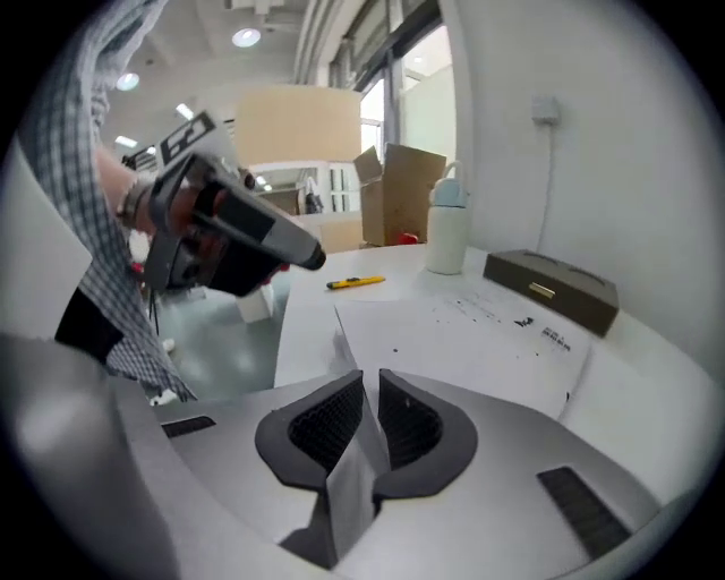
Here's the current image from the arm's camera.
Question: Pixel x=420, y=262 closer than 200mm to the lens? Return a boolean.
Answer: False

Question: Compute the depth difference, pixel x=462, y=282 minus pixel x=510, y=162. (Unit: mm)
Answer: Roughly -110mm.

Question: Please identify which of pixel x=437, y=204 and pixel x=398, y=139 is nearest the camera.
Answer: Pixel x=437, y=204.

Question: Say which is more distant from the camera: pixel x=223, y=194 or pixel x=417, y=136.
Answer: Pixel x=417, y=136.

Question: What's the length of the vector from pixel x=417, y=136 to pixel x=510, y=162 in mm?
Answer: Roughly 1087mm.

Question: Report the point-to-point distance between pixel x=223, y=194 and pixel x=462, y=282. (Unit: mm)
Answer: Roughly 340mm.

